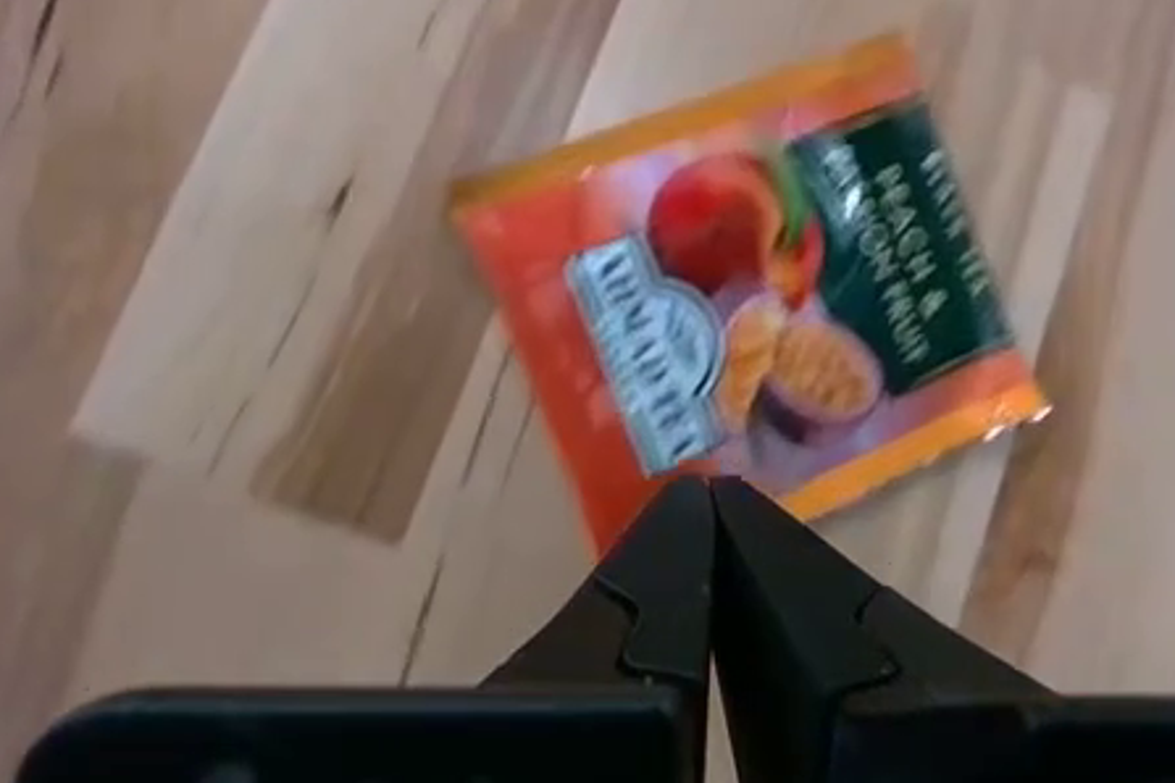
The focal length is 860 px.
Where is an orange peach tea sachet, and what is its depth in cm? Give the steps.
Position in the image: (732, 261)
Opposite edges: (672, 112), (828, 511)
Size in the image = sqrt((828 - 672)^2 + (511 - 112)^2) = 428 px
Actual size ≈ 6.5 cm
Distance = focal length * actual size / size in the image = 860 * 6.5 / 428 = 13.1 cm
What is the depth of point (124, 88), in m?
0.109
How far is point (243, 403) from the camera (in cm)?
11.1
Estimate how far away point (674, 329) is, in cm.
12.5
